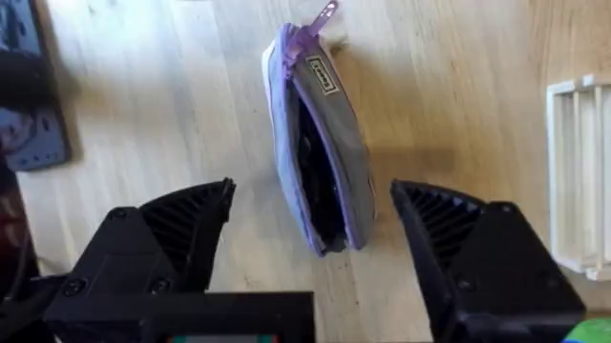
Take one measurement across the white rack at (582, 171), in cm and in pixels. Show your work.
True size ≈ 18.4 cm
Opposite edges: (578, 79), (578, 272)
Apparent size = 272 - 79 = 193 px
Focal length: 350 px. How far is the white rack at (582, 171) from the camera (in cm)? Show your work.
Distance = focal length * true size / apparent size = 350 * 18.4 / 193 = 33.4 cm
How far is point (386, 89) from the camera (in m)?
0.38
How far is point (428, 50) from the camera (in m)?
0.37
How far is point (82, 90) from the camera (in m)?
0.40
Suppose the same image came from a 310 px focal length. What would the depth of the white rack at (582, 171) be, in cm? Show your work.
Distance = focal length * true size / apparent size = 310 * 18.4 / 193 = 29.6 cm
